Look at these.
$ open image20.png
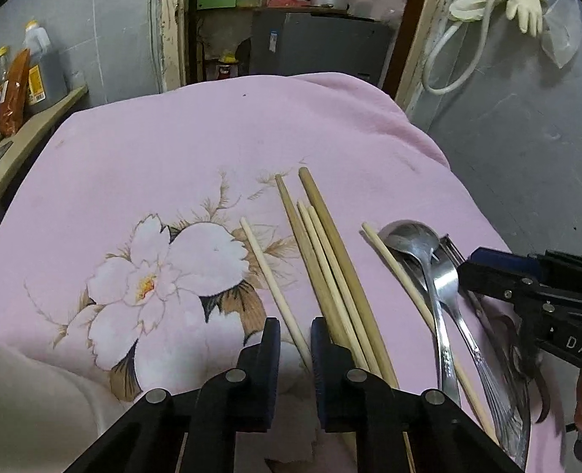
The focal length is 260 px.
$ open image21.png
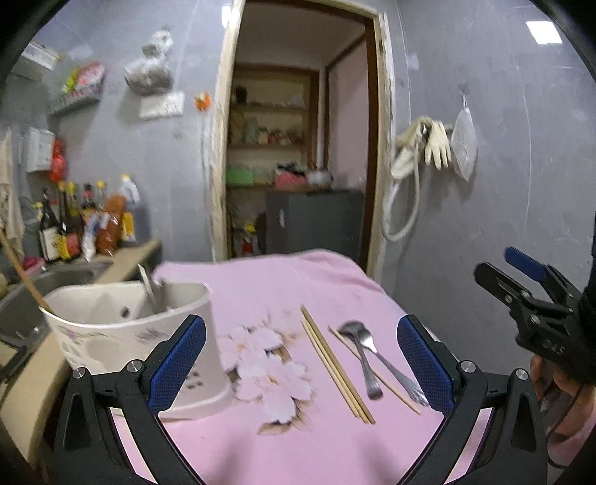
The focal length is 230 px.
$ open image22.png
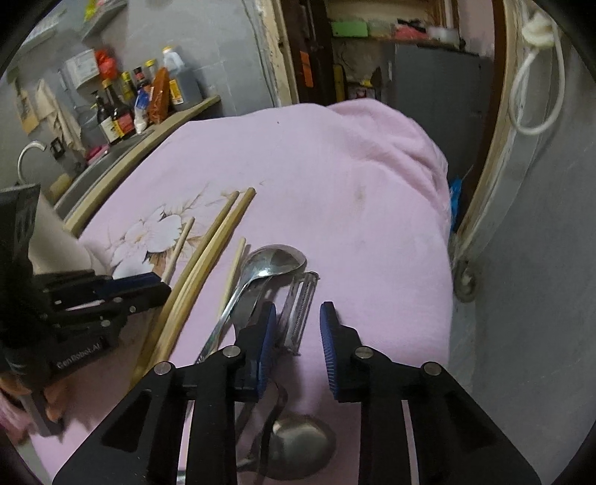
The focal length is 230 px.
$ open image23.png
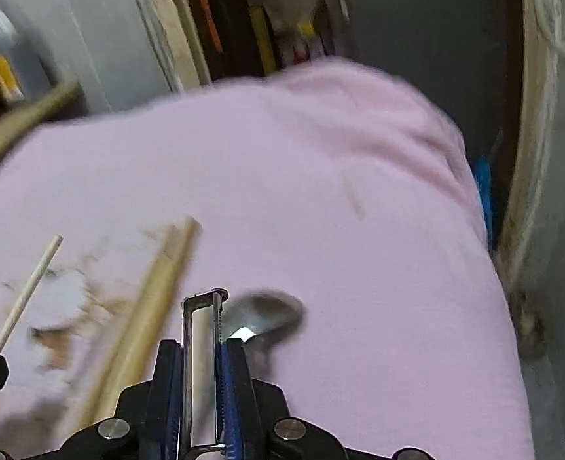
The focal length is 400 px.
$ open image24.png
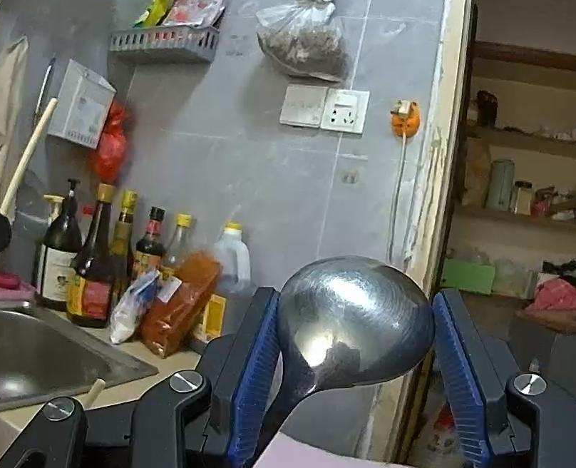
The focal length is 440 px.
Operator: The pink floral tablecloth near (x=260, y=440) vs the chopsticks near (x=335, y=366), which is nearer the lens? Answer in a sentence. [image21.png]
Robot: Of the two, the pink floral tablecloth near (x=260, y=440) and the chopsticks near (x=335, y=366), the one nearest the camera is the pink floral tablecloth.
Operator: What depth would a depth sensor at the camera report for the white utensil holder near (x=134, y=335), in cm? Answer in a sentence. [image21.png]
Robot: The white utensil holder near (x=134, y=335) appears at a camera distance of 12.5 centimeters.
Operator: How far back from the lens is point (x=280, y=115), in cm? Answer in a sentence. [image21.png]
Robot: The camera depth at point (x=280, y=115) is 192.5 centimeters.
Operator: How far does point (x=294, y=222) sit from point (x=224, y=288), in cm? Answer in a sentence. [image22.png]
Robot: The Euclidean distance from point (x=224, y=288) to point (x=294, y=222) measures 7.5 centimeters.
